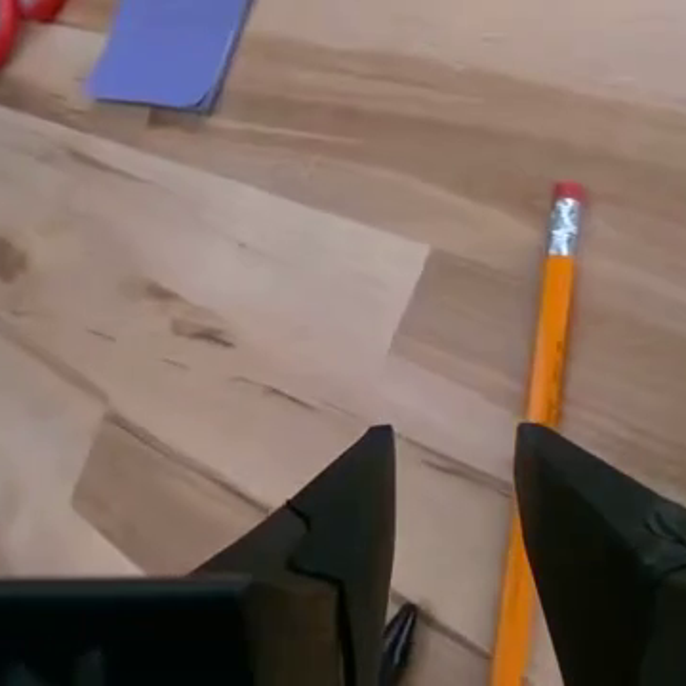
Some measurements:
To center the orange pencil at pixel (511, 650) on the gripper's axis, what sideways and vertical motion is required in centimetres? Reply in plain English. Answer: Adjust 1.5 cm to the right and 6.1 cm down.
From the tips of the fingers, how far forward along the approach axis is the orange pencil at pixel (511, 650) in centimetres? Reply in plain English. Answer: The orange pencil at pixel (511, 650) is 1.3 cm ahead.
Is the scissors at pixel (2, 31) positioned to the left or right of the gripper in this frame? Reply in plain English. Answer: It's left for the scissors at pixel (2, 31).
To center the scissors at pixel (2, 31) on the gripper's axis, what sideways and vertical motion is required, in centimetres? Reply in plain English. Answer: The sideways and vertical offset from the gripper's axis to the scissors at pixel (2, 31) is 20.6 cm to the left and 9.4 cm up.
